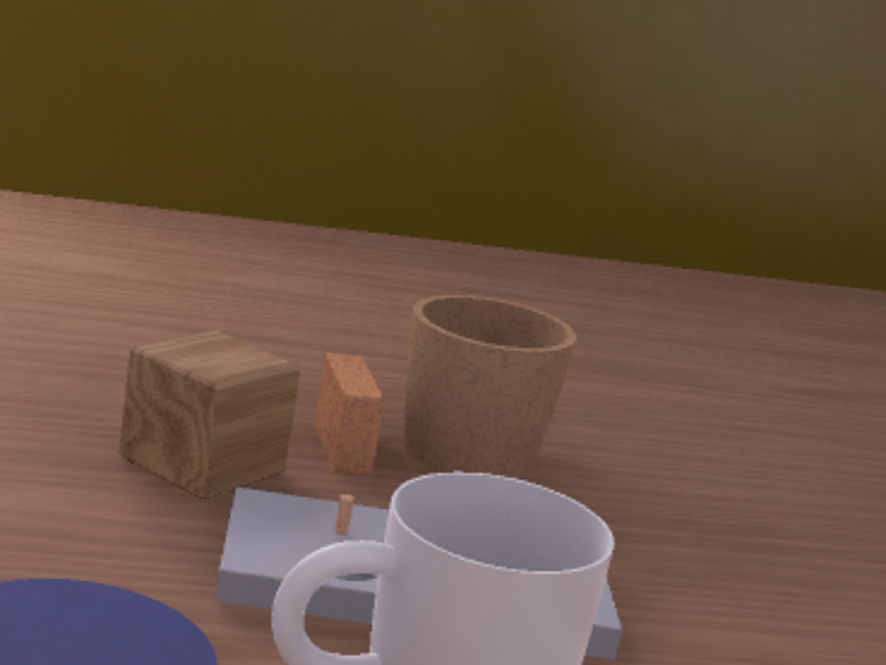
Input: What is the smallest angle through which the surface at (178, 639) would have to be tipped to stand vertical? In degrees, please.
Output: 90
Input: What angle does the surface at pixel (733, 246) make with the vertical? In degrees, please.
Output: 0
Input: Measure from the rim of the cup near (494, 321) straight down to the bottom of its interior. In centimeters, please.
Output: 6.3
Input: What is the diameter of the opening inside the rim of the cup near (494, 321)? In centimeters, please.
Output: 6.6
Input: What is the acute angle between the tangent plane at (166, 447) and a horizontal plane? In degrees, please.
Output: 90
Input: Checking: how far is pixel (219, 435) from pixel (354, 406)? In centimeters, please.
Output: 7.1
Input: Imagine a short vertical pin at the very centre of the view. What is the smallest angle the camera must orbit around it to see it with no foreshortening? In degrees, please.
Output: 18
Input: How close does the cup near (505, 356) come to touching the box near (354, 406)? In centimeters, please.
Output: 1.8
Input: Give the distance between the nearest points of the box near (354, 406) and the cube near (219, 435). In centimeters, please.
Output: 2.3
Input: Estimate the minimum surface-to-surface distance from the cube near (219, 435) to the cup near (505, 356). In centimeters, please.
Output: 6.4
